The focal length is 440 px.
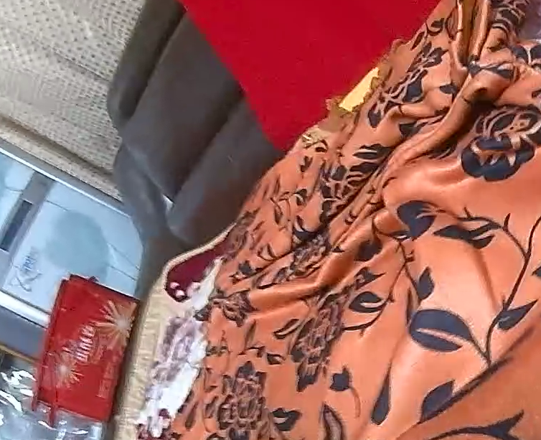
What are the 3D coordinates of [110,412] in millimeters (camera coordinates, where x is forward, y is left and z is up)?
(882, 382, -395)

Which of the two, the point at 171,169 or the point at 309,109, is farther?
the point at 171,169

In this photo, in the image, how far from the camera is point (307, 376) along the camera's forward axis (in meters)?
0.246

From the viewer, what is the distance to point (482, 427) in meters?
0.087

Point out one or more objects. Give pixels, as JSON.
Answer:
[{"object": "beige dotted curtain", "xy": [10, 7]}]

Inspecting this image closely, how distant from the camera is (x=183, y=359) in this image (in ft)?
1.923

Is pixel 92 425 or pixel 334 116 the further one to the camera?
pixel 92 425

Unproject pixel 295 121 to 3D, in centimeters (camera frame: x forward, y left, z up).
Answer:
(63.1, -3.0, 14.3)

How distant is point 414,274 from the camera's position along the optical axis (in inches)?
7.08

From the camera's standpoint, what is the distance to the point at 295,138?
640 millimetres

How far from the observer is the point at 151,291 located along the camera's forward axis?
98.5cm

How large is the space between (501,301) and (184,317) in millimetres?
673

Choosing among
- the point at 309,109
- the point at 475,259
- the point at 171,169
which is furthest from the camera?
the point at 171,169

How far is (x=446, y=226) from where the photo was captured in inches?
6.94

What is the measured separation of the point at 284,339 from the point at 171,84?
699mm

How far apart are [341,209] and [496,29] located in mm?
163

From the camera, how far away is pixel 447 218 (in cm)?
18.0

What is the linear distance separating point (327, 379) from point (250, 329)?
0.502 feet
